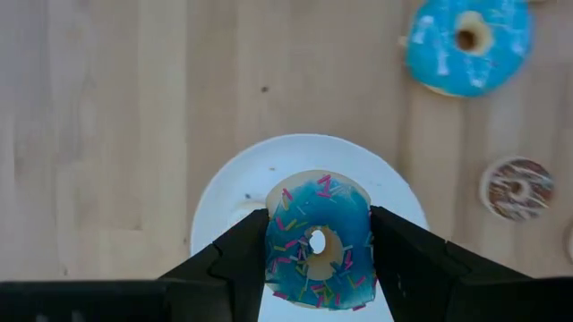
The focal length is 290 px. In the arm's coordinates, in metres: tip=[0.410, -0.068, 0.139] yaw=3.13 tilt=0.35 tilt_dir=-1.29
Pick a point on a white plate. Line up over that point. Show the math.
White plate: at (268, 170)
Spot straight below the gripper: (315, 214)
Gap right in the image ≈ -0.044 m
Gap up in the image ≈ 0.011 m
Image right, in the arm's axes = (cos(yaw), sin(yaw)) = (cos(3.13), sin(3.13)) = (-1.000, 0.012)
Image up, in the arm's axes = (-sin(yaw), cos(yaw)) = (-0.012, -1.000)
Move = gap right × image right + gap up × image up = -0.044 × (-1.000, 0.012) + 0.011 × (-0.012, -1.000) = (0.044, -0.012) m
Target = tip + move = (0.410, -0.068) + (0.044, -0.012) = (0.454, -0.080) m
Length of the move = √(0.044² + (-0.012)²) = 0.046 m
Lined up to begin with (within 0.02 m)? 0.046 ≥ 0.02, so no
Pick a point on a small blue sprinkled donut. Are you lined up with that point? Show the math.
Small blue sprinkled donut: at (315, 243)
Spot straight below the gripper: (315, 214)
Gap right in the image ≈ 0.000 m
Gap up in the image ≈ -0.006 m
Image right, in the arm's axes = (cos(yaw), sin(yaw)) = (cos(3.13), sin(3.13)) = (-1.000, 0.012)
Image up, in the arm's axes = (-sin(yaw), cos(yaw)) = (-0.012, -1.000)
Move = gap right × image right + gap up × image up = 0.000 × (-1.000, 0.012) + (-0.006) × (-0.012, -1.000) = (0.000, 0.006) m
Target = tip + move = (0.410, -0.068) + (0.000, 0.006) = (0.410, -0.062) m
Length of the move = √(0.000² + 0.006²) = 0.006 m
Lined up (within 0.02 m)? 0.006 < 0.02, so yes
